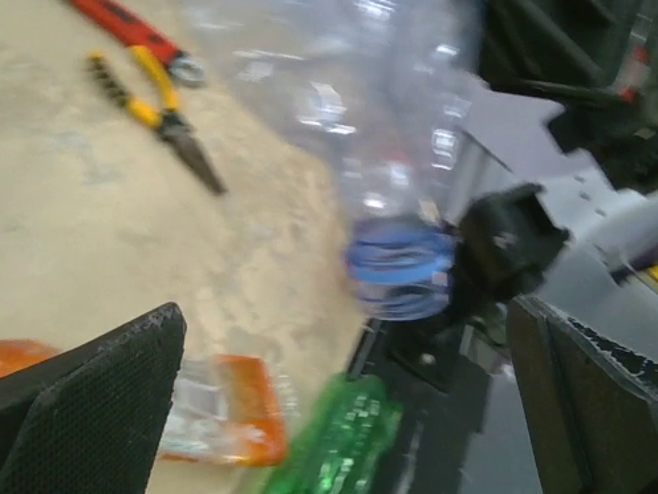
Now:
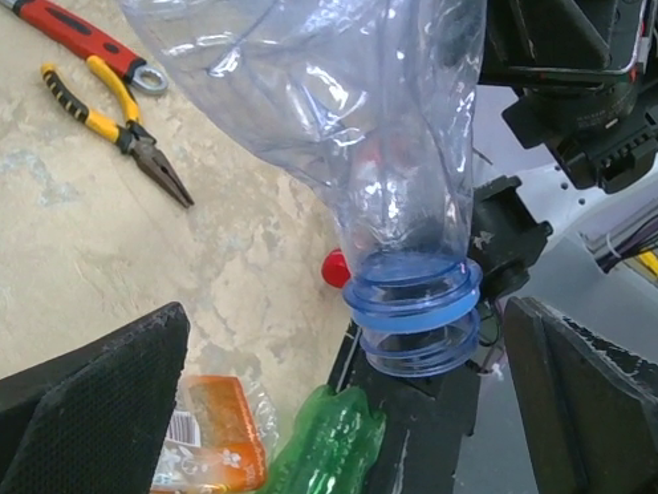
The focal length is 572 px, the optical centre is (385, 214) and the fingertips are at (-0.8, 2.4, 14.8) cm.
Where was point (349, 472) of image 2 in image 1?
[365, 454]
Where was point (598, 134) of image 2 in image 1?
[633, 142]
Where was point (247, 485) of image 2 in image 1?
[268, 459]
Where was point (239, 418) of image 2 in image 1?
[262, 397]
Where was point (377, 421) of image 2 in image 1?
[392, 409]
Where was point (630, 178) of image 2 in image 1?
out of view
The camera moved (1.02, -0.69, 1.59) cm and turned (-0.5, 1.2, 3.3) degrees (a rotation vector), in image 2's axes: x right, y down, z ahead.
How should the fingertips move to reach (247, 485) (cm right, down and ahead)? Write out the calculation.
Match in image 1: (268, 459)
Lens distortion: small
Corrected for the turn = (268, 459) rotated by (0.5, -1.2, -3.3) degrees = (270, 461)
Shift in y = 461 − 485 = -24 px
Pixels from centre = 461 − 214 = 247 px
Depth = (focal length × move down − pixels from centre × move ahead) ÷ shift = (572 × (-0.69) − 247 × 1.59) ÷ (-24) = (-394.68 − 392.73) ÷ (-24) = -787.41 ÷ (-24) = 32.8 cm
Right of the camera = (x − centre x) × depth ÷ focal length = (247 − 385) × 32.8 ÷ 572 = -7.9 cm
Down from the camera = (y − centre y) × depth ÷ focal length = (485 − 214) × 32.8 ÷ 572 = 15.5 cm
From the fingertips = (right, down, depth) − fingertips = (-7.9, 15.5, 32.8) − (-0.8, 2.4, 14.8) = (-7.1, 13.1, 18.0) cm
If I closed now, would that point be between the fingertips? no
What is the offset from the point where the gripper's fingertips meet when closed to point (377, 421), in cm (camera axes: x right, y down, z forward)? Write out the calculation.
Match in image 1: (392, 409)
Lens distortion: small
Corrected for the turn = (392, 409) rotated by (0.5, -1.2, -3.3) degrees = (391, 403)
Shift in y = 403 − 421 = -18 px
Pixels from centre = 403 − 214 = 189 px
Depth = (focal length × move down − pixels from centre × move ahead) ÷ shift = (572 × (-0.69) − 189 × 1.59) ÷ (-18) = (-394.68 − 300.51) ÷ (-18) = -695.19 ÷ (-18) = 38.6 cm
Right of the camera = (x − centre x) × depth ÷ focal length = (377 − 385) × 38.6 ÷ 572 = -0.5 cm
Down from the camera = (y − centre y) × depth ÷ focal length = (421 − 214) × 38.6 ÷ 572 = 14.0 cm
From the fingertips = (right, down, depth) − fingertips = (-0.5, 14.0, 38.6) − (-0.8, 2.4, 14.8) = (0.3, 11.6, 23.8) cm
If I closed now, would that point be between the fingertips? no
